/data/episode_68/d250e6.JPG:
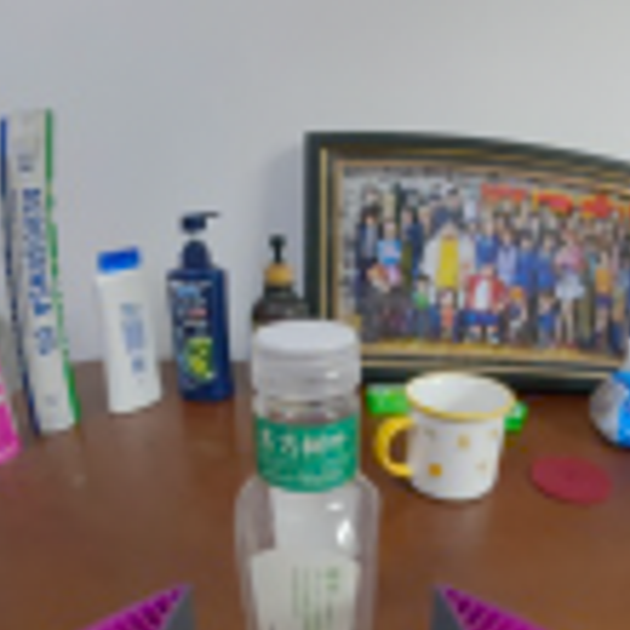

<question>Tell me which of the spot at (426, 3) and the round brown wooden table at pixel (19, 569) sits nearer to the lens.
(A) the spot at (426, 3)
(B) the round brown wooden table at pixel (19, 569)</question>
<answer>B</answer>
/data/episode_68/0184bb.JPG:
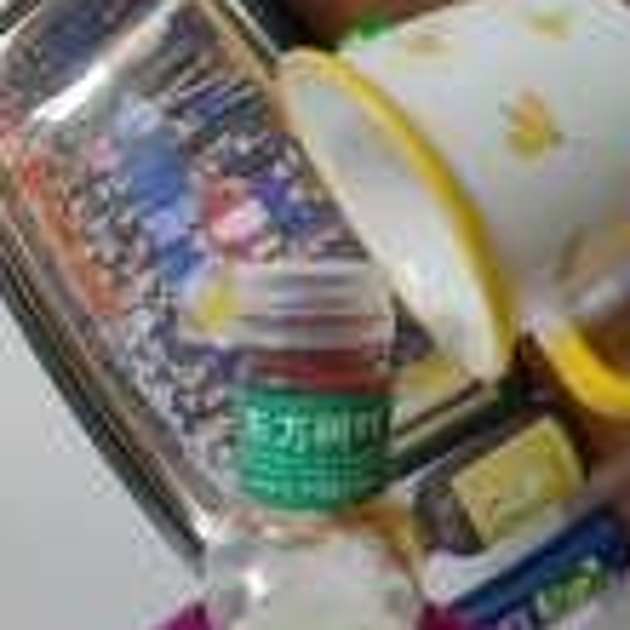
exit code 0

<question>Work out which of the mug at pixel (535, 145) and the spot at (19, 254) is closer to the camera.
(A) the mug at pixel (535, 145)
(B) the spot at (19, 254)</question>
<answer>A</answer>
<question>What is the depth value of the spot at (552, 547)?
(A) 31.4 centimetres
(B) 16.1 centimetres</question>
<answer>A</answer>
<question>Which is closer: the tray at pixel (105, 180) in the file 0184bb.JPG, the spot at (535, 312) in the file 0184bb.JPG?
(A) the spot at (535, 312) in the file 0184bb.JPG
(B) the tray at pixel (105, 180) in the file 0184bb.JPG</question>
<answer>A</answer>
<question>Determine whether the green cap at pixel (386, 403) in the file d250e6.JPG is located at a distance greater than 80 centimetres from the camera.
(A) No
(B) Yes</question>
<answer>A</answer>
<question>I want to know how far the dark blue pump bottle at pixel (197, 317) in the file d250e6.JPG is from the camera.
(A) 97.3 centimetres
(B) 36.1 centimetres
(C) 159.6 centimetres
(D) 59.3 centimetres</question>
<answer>D</answer>
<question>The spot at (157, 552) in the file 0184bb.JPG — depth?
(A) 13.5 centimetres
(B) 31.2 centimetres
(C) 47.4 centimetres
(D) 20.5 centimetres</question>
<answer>C</answer>
